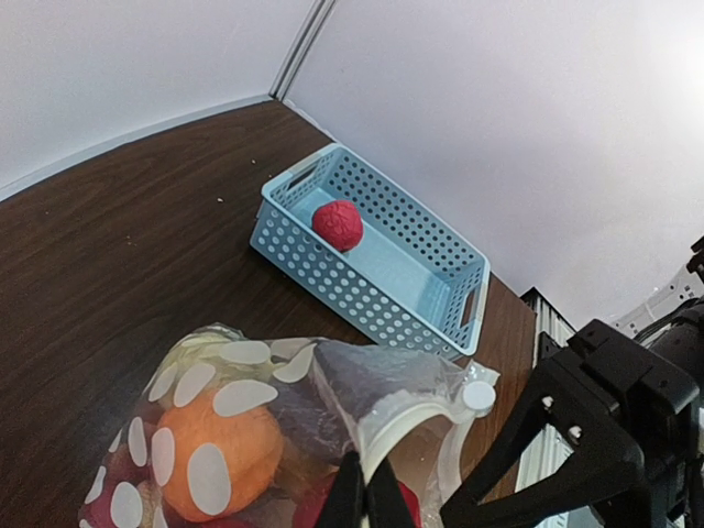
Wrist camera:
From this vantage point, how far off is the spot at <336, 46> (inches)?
25.8 inches or so.
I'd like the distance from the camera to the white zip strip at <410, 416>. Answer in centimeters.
I'd estimate 9.2 centimeters.
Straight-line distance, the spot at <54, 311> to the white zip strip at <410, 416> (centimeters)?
It comes to 33.8 centimeters.
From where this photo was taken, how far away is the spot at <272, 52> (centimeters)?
The camera is 61.7 centimeters from the spot at <272, 52>.
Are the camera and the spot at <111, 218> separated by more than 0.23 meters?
yes
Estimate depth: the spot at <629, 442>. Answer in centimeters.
Roughly 8.4 centimeters from the viewpoint.
